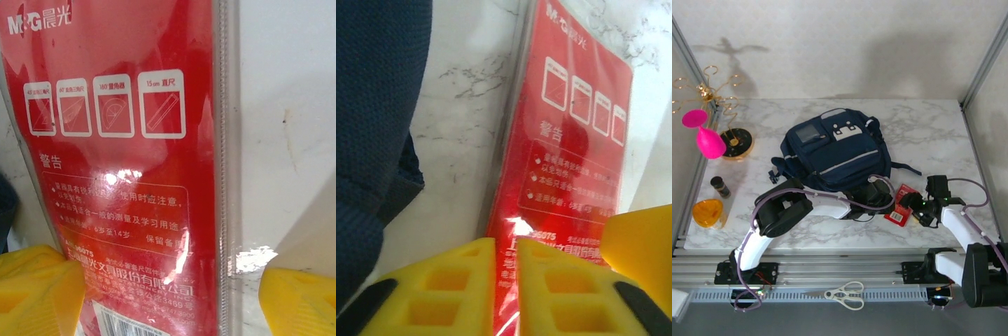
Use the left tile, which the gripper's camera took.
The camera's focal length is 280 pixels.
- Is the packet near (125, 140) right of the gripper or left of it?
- left
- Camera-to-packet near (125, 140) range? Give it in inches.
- about 3.4 in
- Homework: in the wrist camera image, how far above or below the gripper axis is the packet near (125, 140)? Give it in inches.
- 1.7 in up
